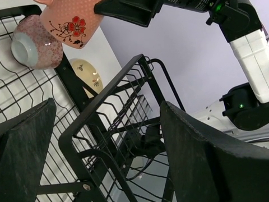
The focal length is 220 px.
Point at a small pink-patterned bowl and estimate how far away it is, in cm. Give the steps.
Location: (36, 46)
Edges: (17, 25), (52, 68)
Size in the image = √((52 - 17)² + (68 - 25)²) = 55 px
True size ≈ 10.5 cm
Depth = focal length × true size / size in the image = 220 × 10.5 / 55 = 42.0 cm
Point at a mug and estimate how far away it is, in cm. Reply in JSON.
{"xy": [71, 7], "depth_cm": 29.1}
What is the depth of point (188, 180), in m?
0.092
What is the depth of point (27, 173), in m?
0.104
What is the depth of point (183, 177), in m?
0.098
